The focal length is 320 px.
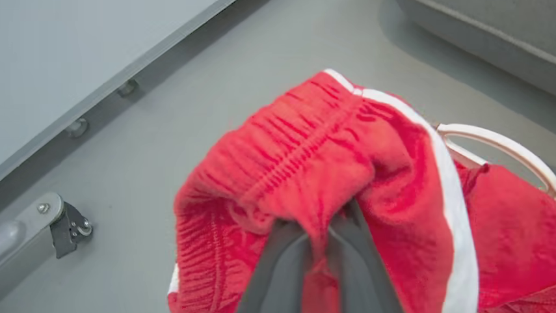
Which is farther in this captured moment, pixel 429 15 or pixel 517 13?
pixel 429 15

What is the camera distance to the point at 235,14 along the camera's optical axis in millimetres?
667

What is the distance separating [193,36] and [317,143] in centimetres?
64.5

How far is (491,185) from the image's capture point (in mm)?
204

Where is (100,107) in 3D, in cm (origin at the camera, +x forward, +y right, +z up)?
(63.1, -33.5, 9.3)

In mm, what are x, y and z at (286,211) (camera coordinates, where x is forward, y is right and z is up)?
(86, 2, -15)

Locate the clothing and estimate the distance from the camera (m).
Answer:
(311, 153), 0.094 m

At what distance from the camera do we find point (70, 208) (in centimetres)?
47.4

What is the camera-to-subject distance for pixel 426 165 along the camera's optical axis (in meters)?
0.099

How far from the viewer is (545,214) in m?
0.191

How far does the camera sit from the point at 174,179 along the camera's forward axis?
20.41 inches

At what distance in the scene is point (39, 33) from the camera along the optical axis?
435 millimetres

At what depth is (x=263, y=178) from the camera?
9.4 centimetres

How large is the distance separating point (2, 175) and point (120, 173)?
169 mm

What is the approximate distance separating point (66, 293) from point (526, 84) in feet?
2.490

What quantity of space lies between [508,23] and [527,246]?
285 millimetres

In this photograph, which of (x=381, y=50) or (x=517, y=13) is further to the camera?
(x=381, y=50)

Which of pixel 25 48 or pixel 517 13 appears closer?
pixel 517 13
